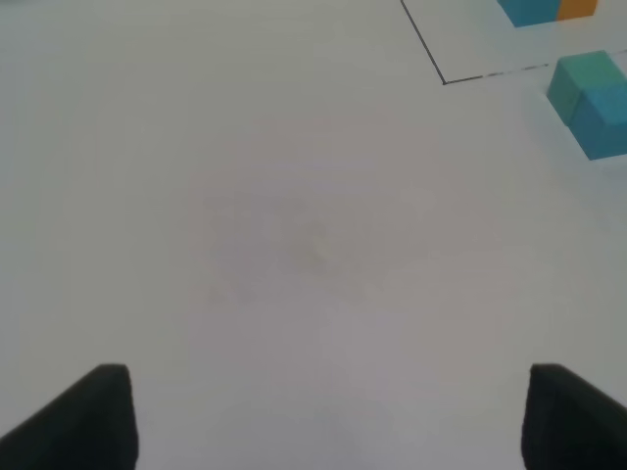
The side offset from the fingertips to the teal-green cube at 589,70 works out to 21cm to the right.
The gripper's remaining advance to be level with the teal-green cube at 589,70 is 39cm.
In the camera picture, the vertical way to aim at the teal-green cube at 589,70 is up.
